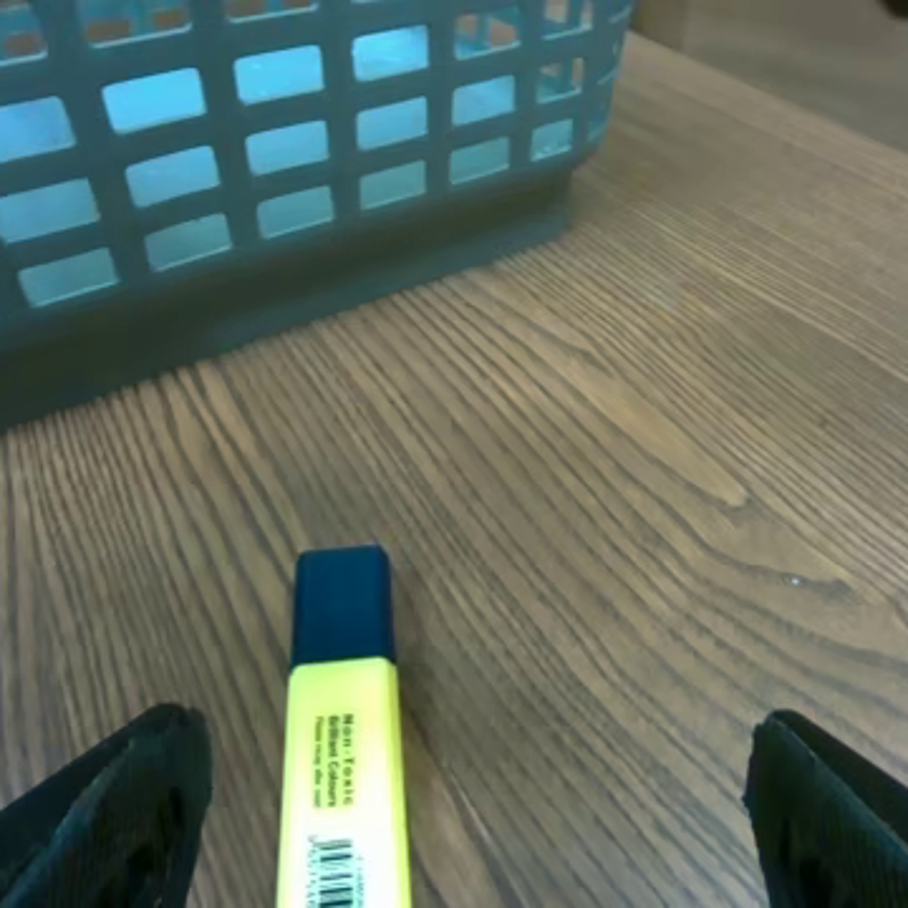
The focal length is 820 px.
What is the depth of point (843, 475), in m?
0.254
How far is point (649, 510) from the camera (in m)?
0.243
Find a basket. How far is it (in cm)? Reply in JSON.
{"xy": [41, 192], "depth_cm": 21.7}
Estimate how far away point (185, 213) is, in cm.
24.4
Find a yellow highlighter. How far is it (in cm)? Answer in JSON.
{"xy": [344, 818], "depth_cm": 16.1}
